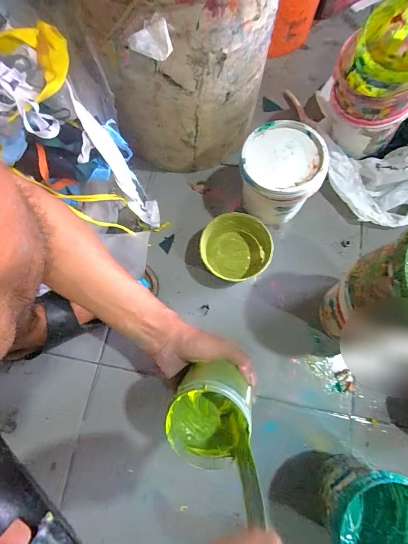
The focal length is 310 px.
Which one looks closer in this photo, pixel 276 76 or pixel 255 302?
pixel 255 302

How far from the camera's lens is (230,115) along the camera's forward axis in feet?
1.572

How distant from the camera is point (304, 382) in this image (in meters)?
0.497

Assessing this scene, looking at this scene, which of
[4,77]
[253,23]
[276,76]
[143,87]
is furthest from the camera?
[276,76]

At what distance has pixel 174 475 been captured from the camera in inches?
18.20

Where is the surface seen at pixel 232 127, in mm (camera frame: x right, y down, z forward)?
(47, -241, 512)

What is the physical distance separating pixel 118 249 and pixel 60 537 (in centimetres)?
39.0

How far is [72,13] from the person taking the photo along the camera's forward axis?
12.82 inches

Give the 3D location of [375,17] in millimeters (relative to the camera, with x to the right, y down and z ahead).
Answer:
(220, -326, 389)

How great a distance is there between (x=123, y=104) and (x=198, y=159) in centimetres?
16.5

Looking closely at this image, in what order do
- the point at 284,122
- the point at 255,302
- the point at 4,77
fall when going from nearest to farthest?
the point at 4,77 < the point at 284,122 < the point at 255,302

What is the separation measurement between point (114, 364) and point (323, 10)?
2.728ft

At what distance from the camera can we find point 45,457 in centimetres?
48.8

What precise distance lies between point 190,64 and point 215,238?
10.12 inches

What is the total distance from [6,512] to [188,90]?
1.952 feet

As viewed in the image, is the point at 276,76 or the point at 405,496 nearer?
the point at 405,496

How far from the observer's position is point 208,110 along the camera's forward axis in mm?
442

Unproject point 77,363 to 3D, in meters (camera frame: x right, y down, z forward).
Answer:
(-0.205, 0.148, 0.518)

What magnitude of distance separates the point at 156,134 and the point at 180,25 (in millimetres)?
192

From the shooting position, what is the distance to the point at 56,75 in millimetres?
335

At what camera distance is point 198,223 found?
57.1 centimetres

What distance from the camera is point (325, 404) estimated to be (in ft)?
1.607

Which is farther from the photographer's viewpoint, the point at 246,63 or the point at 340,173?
the point at 340,173
